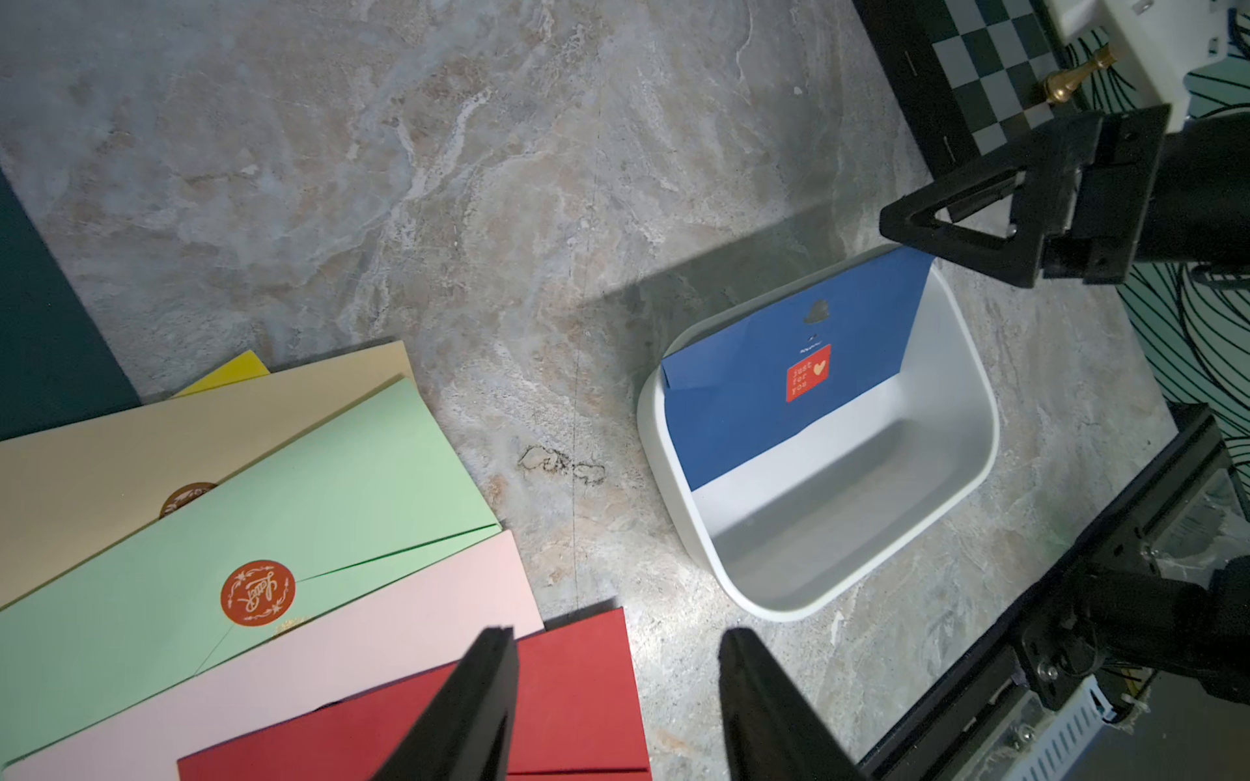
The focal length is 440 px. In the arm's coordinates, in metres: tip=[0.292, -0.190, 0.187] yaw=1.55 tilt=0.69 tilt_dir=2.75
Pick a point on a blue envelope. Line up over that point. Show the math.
Blue envelope: at (778, 392)
Going straight down, the gripper lands at: (533, 537)
Gap right in the image: about 0.146 m
Gap up in the image: about 0.081 m
Image right, in the arm's axes = (cos(yaw), sin(yaw)) = (cos(1.55), sin(1.55)) = (0.021, 1.000)
Image up, in the arm's axes = (-sin(yaw), cos(yaw)) = (-1.000, 0.021)
Move = gap right * image right + gap up * image up = 0.146 * (0.021, 1.000) + 0.081 * (-1.000, 0.021) = (-0.078, 0.148) m
Goal = tip + move = (0.292, -0.190) + (-0.078, 0.148) = (0.214, -0.042) m
Distance to move = sqrt((-0.078)^2 + 0.148^2) = 0.167 m
Lined up before the move (within 0.02 m)? 0.167 >= 0.02, so no
